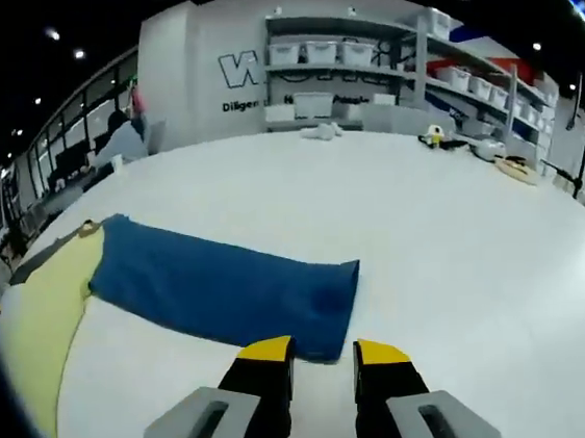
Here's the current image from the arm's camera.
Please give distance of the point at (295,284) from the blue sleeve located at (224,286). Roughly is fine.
6 cm

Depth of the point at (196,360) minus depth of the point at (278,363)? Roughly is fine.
4 cm

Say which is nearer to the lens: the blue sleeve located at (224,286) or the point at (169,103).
the blue sleeve located at (224,286)

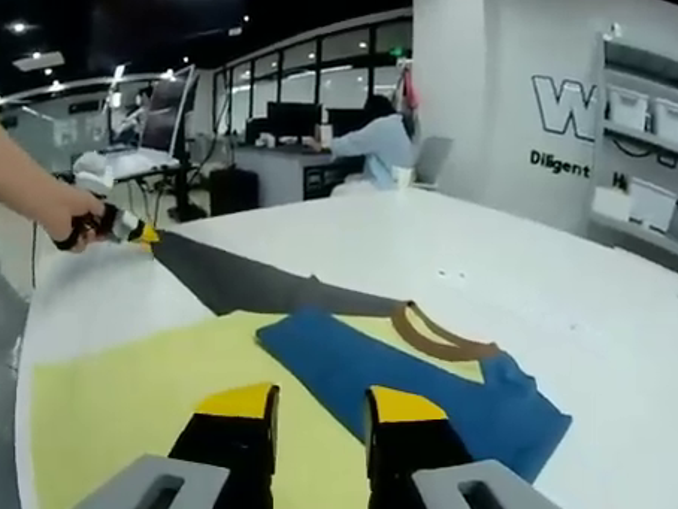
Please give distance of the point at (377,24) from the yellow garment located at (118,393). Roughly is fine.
439 cm

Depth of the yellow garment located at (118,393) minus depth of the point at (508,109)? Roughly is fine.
-194 cm

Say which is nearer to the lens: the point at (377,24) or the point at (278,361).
the point at (278,361)

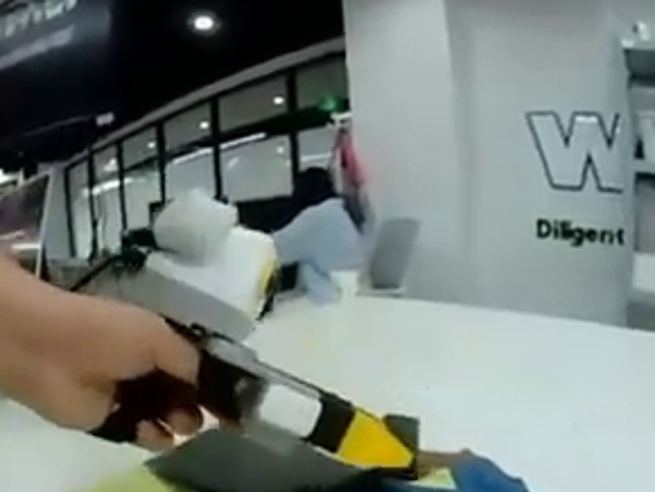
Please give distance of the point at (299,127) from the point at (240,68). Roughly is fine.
86 cm

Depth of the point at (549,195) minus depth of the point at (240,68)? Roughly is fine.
-180 cm

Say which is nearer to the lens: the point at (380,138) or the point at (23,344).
the point at (23,344)

